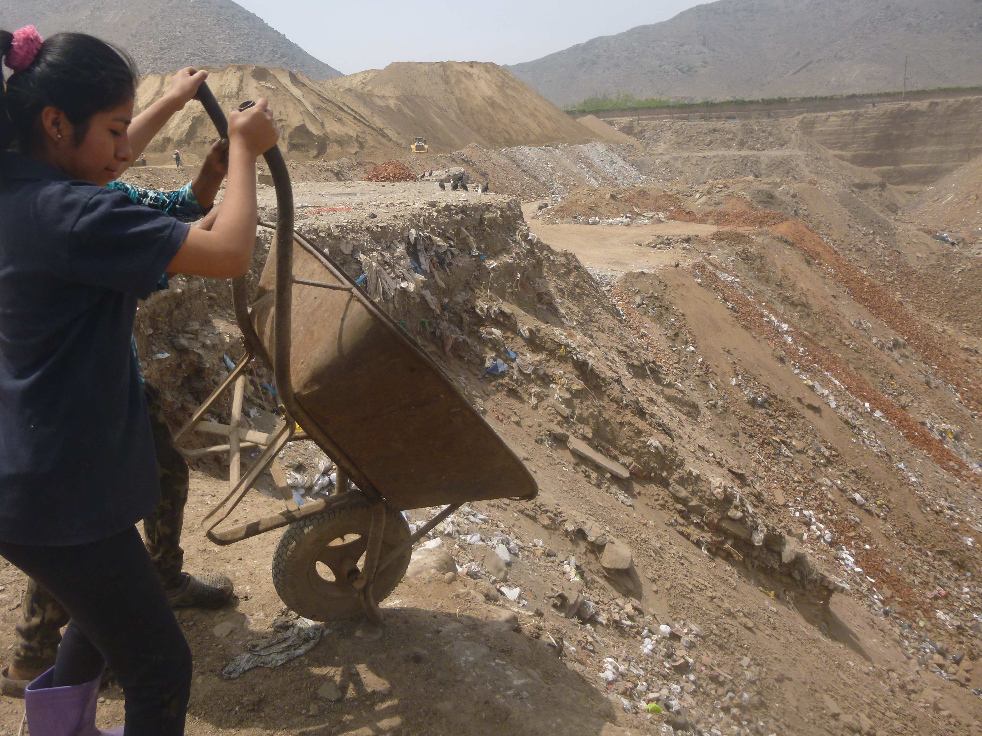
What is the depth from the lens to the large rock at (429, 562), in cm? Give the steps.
Edge pixels: (407, 570), (455, 564)
True span across the view: about 23.3 cm
Span in pixels = sqrt((455 - 407)^2 + (570 - 564)^2) = 48 px
Focal length: about 670 px
Depth = focal length * true span / span in pixels = 670 * 23.3 / 48 = 325.2 cm
